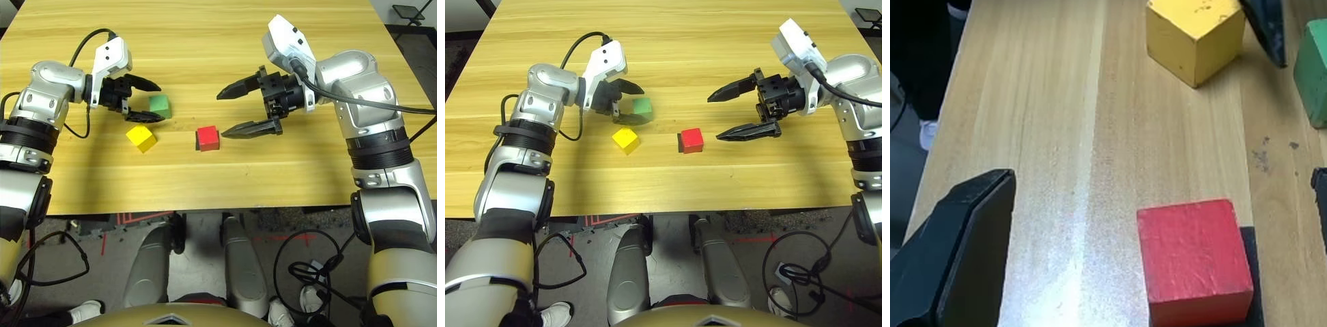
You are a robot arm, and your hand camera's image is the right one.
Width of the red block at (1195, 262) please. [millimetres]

About 38 mm.

